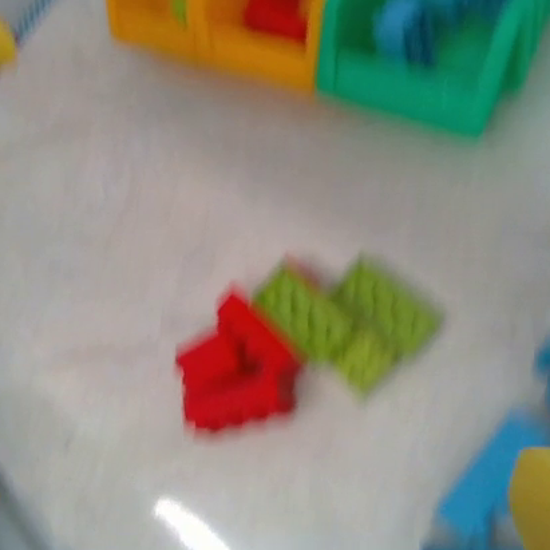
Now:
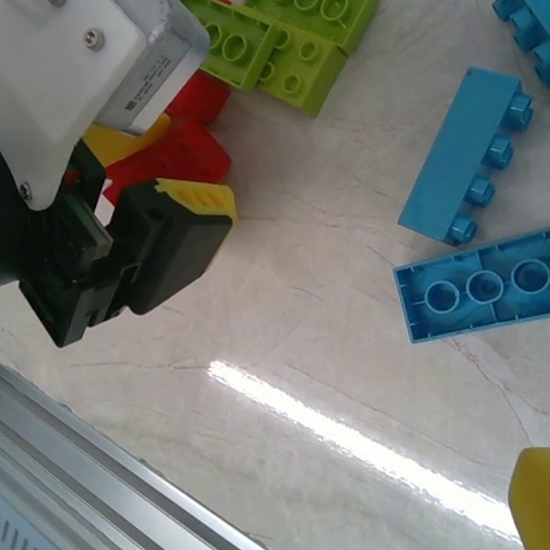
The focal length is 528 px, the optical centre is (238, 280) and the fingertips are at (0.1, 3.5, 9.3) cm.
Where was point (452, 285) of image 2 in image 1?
out of view
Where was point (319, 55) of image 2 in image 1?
[380, 358]
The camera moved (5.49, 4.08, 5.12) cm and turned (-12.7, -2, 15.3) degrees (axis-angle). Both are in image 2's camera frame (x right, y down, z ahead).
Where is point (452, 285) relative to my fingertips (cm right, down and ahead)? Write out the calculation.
Same point in image 1: out of view, so can't triangulate
Estimated depth ≈ 20.5 cm
Right of the camera = (x − centre x) × depth / focal length = (452 − 238) × 20.5 / 528 = 8.3 cm
Down from the camera = (y − centre y) × depth / focal length = (285 − 280) × 20.5 / 528 = 0.2 cm
Offset = (right, down, depth) − fingertips = (8.3, 0.2, 20.5) − (0.1, 3.5, 9.3) = (8.2, -3.3, 11.2) cm
Between the fingers? no
